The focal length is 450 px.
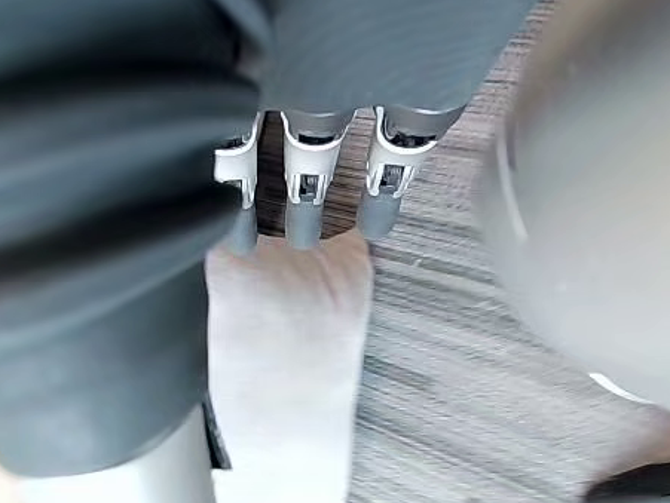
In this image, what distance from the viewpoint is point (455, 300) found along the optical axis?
576 millimetres

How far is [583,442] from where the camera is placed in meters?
0.538

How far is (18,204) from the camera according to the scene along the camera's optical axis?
42 mm

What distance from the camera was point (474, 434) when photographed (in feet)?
1.871

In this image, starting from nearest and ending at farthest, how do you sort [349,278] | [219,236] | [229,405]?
[219,236] < [229,405] < [349,278]

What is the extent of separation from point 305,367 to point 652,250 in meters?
0.402

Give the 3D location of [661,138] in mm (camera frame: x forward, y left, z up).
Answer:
(116, -73, 25)

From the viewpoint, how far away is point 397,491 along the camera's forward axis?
0.600m

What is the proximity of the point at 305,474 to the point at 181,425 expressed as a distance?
0.521 meters

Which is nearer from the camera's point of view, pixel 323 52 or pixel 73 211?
pixel 73 211

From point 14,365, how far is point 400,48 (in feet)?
0.233

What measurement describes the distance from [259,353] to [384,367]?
0.227m

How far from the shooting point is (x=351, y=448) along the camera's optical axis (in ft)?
2.026

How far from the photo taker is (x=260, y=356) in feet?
1.418

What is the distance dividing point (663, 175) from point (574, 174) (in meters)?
0.023

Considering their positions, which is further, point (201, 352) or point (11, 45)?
point (201, 352)

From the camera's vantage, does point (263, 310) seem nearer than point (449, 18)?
No

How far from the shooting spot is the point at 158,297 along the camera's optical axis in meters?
0.058

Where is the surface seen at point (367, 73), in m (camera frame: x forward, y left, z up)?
(0.080, -0.005, 0.030)

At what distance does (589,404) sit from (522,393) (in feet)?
0.213

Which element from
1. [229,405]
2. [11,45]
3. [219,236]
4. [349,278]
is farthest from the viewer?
[349,278]

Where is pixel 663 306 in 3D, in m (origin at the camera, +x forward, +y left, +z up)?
(0.123, -0.080, -0.014)

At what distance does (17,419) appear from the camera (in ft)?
0.175
